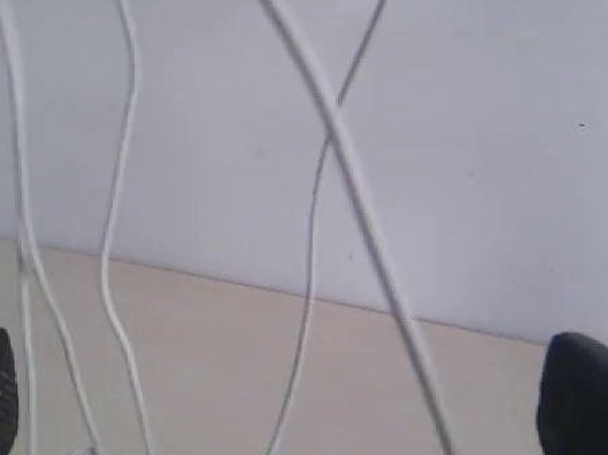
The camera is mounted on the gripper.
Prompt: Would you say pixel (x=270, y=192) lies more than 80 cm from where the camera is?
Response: No

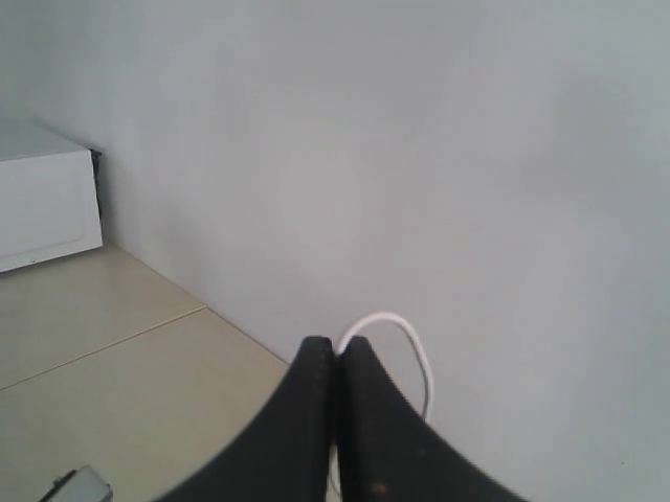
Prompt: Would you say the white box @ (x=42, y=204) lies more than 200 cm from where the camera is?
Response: No

